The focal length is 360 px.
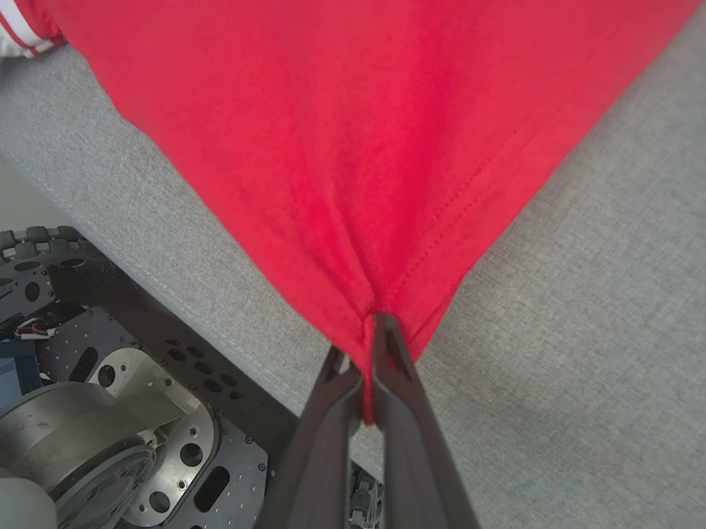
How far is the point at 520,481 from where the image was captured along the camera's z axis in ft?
0.438

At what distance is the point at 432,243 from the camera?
0.139 metres

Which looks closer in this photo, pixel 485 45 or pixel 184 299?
pixel 485 45

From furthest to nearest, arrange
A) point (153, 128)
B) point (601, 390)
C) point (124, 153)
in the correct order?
point (124, 153) > point (153, 128) > point (601, 390)

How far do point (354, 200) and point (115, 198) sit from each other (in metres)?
0.131

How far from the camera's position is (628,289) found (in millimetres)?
134

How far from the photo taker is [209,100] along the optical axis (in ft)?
0.534

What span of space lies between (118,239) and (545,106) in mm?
200

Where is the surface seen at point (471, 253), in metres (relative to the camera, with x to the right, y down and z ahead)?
(0.045, -0.004, 0.136)

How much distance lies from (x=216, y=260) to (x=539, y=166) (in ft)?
0.462

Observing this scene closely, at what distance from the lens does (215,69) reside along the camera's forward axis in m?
0.163

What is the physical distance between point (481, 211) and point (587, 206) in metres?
0.044

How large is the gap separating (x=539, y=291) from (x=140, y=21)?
0.211 m

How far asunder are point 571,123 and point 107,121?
0.218m

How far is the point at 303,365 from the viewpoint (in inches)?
6.13

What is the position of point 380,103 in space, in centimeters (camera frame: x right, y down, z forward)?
(1.1, -6.2, 14.5)

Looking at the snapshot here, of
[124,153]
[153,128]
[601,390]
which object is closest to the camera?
[601,390]

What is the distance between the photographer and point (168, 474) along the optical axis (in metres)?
0.232

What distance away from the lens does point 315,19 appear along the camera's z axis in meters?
0.153

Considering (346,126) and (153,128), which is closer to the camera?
(346,126)

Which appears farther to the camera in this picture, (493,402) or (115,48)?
(115,48)

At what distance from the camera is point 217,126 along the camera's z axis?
0.161 metres

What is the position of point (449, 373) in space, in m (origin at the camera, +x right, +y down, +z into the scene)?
(0.040, 0.045, 0.146)
